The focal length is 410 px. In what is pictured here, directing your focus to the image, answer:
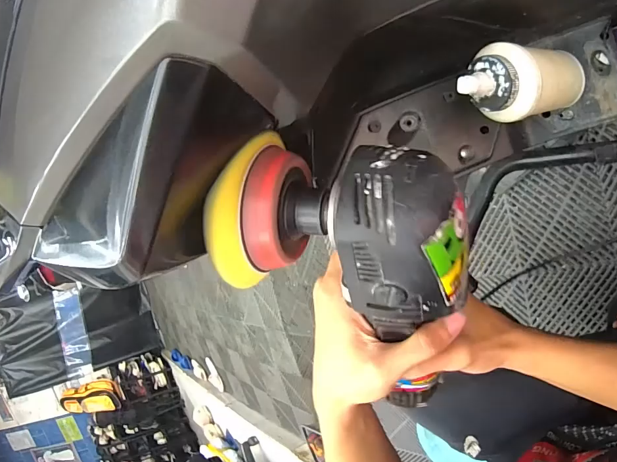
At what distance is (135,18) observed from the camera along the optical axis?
124mm

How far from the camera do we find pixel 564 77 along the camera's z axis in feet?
0.927

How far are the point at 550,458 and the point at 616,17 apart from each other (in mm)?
425

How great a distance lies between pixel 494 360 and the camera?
0.277 metres

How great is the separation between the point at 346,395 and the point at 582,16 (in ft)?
1.249

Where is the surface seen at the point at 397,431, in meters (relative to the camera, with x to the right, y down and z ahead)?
(0.262, 0.629, 1.121)

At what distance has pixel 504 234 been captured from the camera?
73.2cm

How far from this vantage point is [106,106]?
0.143 meters

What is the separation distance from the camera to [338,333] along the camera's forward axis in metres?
0.266

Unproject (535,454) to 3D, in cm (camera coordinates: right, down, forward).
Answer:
(21.0, 22.4, 29.9)

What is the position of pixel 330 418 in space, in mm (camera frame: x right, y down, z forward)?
(16, 146, 289)

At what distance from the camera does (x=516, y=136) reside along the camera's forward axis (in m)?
0.381

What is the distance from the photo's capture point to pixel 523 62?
247 millimetres

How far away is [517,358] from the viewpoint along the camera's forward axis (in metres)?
0.276
